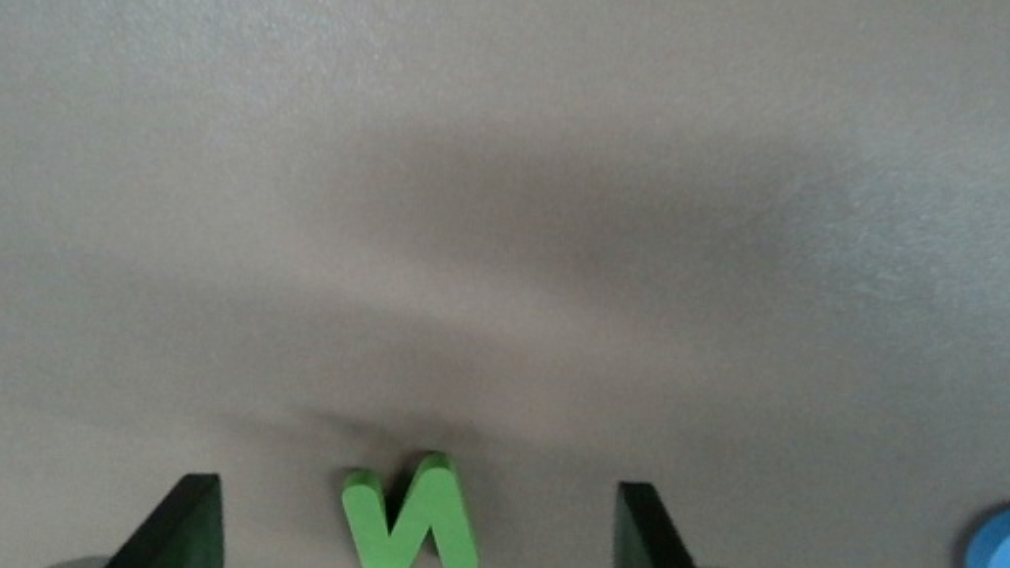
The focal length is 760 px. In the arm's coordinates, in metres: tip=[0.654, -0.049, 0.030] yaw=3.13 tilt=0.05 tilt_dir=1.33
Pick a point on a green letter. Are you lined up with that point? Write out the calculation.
Green letter: at (388, 551)
Going straight down, the gripper lands at: (426, 469)
Gap right in the image ≈ -0.012 m
Gap up in the image ≈ -0.024 m
Image right, in the arm's axes = (cos(yaw), sin(yaw)) = (cos(3.13), sin(3.13)) = (-1.000, 0.012)
Image up, in the arm's axes = (-sin(yaw), cos(yaw)) = (-0.012, -1.000)
Move = gap right × image right + gap up × image up = -0.012 × (-1.000, 0.012) + (-0.024) × (-0.012, -1.000) = (0.012, 0.024) m
New position = tip + move = (0.654, -0.049) + (0.012, 0.024) = (0.666, -0.025) m
Distance to move = √(0.012² + 0.024²) = 0.027 m
Lined up (within 0.02 m)? 0.027 ≥ 0.02, so no
